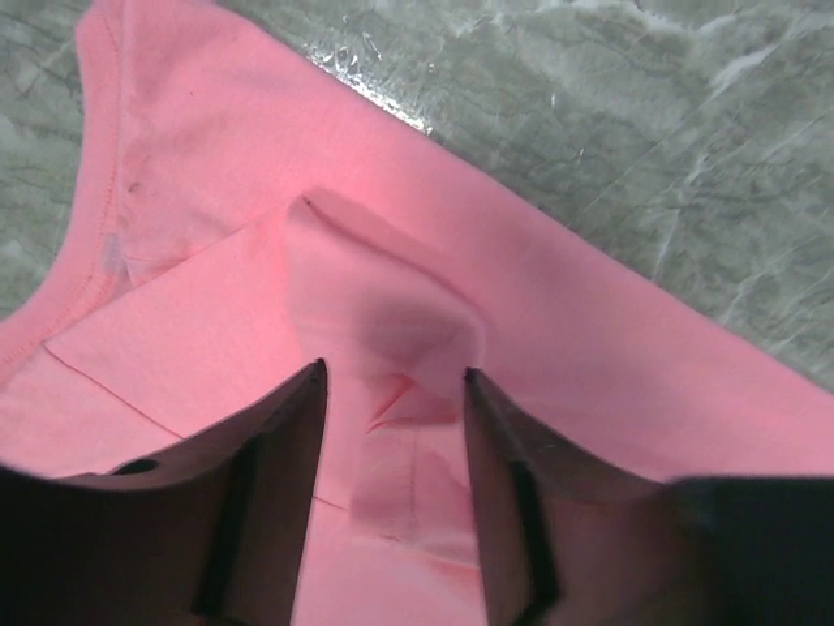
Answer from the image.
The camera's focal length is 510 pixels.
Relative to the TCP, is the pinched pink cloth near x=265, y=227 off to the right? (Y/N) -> N
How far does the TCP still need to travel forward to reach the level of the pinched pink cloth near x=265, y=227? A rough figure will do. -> Around 6 cm
